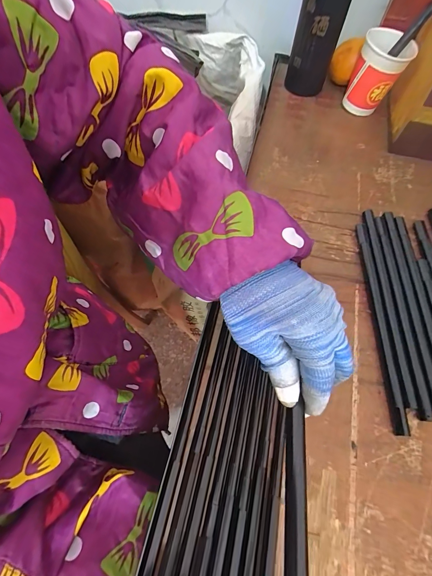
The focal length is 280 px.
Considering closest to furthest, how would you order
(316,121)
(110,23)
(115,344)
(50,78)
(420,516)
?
(50,78)
(110,23)
(420,516)
(115,344)
(316,121)

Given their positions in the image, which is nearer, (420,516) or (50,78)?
(50,78)

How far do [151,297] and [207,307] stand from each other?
19.8 cm

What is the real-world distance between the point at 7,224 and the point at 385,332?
33.4 cm

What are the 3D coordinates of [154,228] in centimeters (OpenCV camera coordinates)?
(-4.8, -4.7, 22.2)

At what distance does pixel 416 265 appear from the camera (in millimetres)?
323

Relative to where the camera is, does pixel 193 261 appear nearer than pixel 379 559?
Yes

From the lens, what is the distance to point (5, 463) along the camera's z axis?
0.23 meters

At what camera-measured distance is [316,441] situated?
251mm

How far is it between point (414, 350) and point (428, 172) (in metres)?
0.28

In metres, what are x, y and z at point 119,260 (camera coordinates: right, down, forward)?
(-0.207, -0.059, 0.608)

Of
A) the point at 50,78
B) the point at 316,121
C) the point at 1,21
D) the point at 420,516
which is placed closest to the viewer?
the point at 1,21

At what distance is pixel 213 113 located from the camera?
0.735ft

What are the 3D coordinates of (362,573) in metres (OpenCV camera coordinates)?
(0.111, 0.217, 0.214)

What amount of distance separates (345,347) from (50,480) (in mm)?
273

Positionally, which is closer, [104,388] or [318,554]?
[318,554]

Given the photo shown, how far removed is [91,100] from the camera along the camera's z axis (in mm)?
196

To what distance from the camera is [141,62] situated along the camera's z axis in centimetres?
20.8

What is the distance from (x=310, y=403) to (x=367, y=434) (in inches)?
4.63

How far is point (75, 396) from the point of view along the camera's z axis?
29.0cm

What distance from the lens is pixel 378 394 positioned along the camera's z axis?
0.27m

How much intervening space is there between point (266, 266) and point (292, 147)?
1.064 feet

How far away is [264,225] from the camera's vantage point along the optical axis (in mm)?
184
